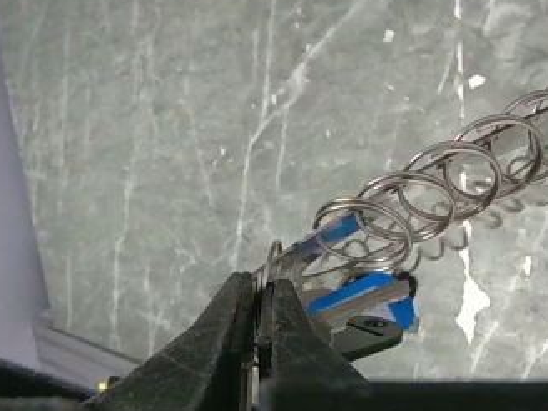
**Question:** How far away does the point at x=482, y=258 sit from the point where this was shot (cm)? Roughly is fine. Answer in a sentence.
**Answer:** The estimated depth of the point at x=482, y=258 from the camera is 37 centimetres.

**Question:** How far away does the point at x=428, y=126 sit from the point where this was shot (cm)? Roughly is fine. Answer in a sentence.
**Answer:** The estimated depth of the point at x=428, y=126 from the camera is 37 centimetres.

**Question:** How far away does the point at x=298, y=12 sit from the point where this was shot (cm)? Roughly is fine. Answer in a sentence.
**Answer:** The estimated depth of the point at x=298, y=12 from the camera is 41 centimetres.

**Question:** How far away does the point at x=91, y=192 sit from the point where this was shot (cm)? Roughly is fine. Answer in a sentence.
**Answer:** The estimated depth of the point at x=91, y=192 from the camera is 62 centimetres.

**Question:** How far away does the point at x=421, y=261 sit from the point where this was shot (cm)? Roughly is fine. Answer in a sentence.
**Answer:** The estimated depth of the point at x=421, y=261 from the camera is 40 centimetres.

